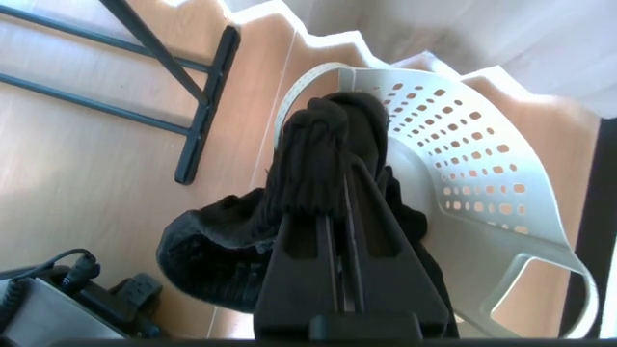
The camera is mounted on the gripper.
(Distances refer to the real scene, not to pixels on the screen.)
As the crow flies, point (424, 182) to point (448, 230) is 0.135 m.
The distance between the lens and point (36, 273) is 0.505 m.
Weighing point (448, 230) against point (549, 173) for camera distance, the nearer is point (448, 230).
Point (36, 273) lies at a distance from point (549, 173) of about 1.130 m.
